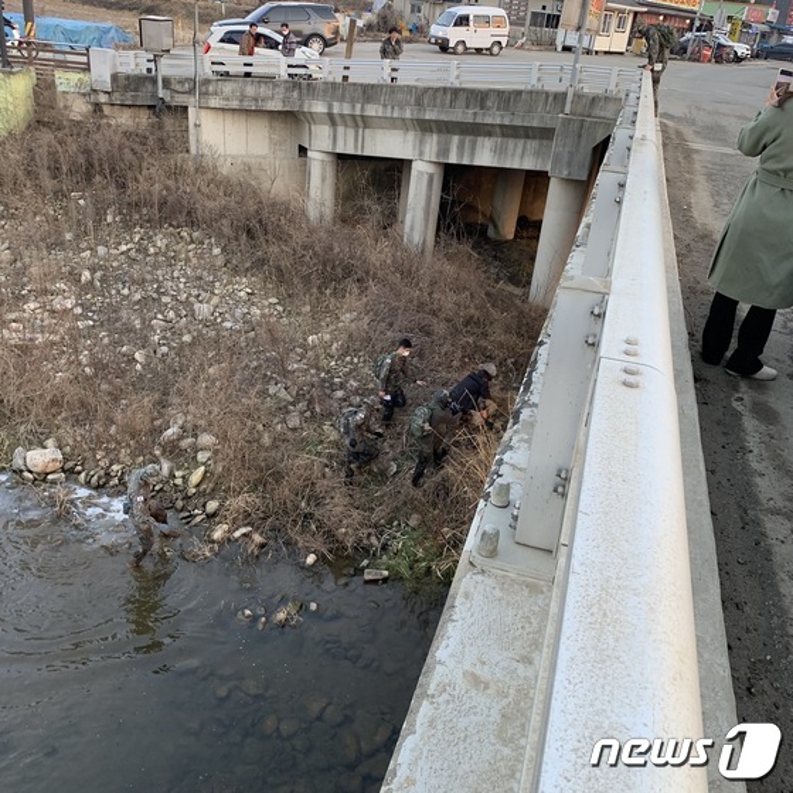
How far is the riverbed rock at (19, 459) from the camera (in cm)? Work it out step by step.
Endpoints: (18, 446), (19, 472)
Physical size ≈ 28.4 cm
Apparent size = √((19 − 18)² + (472 − 446)²) = 26 px
Focal length ≈ 710 px
Depth = focal length × physical size / apparent size = 710 × 28.4 / 26 = 775.5 cm
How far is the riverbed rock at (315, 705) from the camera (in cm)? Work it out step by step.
Endpoints: (315, 694), (315, 719)
Physical size ≈ 18.8 cm
Apparent size = 719 − 694 = 25 px
Depth = focal length × physical size / apparent size = 710 × 18.8 / 25 = 533.9 cm
